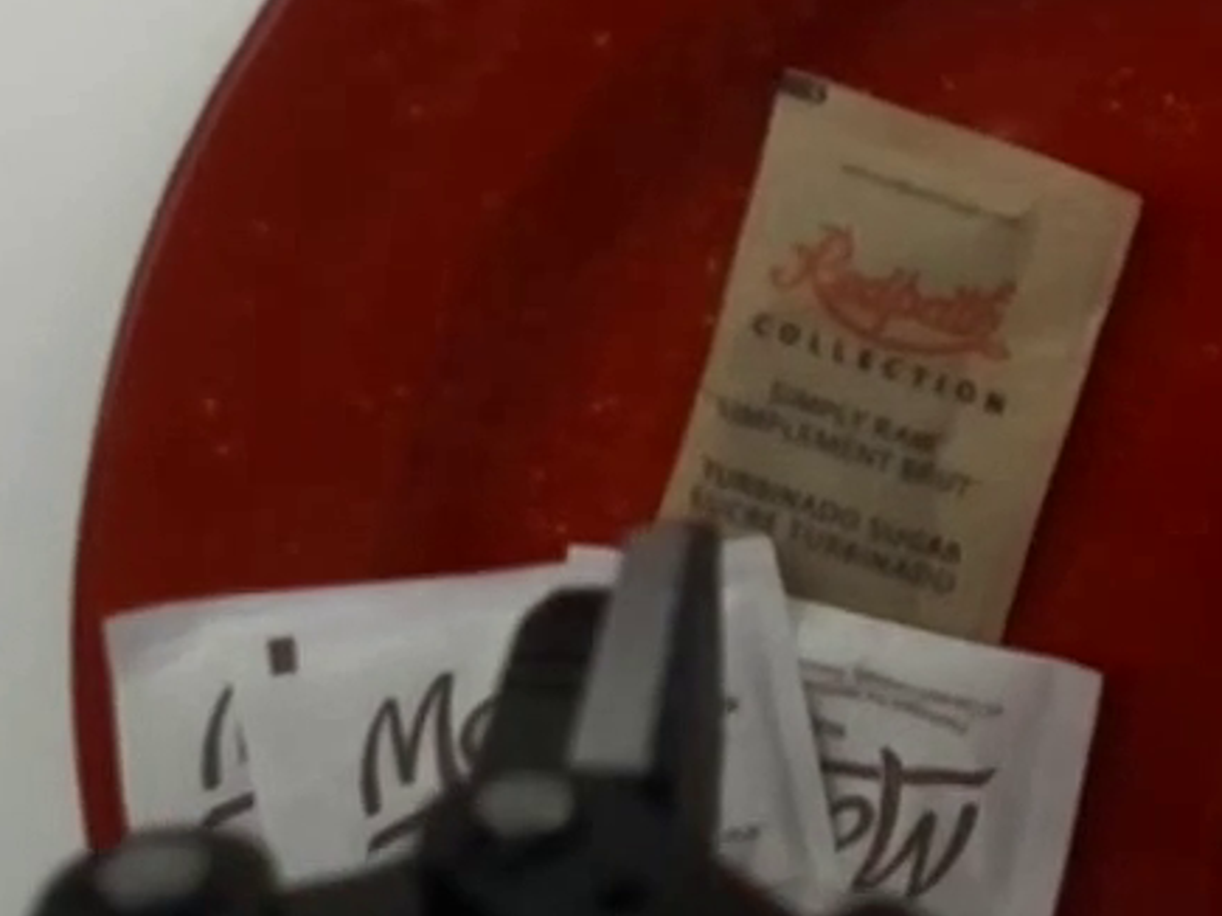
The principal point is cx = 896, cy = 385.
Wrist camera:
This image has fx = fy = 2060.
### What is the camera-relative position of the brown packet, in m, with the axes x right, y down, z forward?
[0.005, -0.015, 0.233]

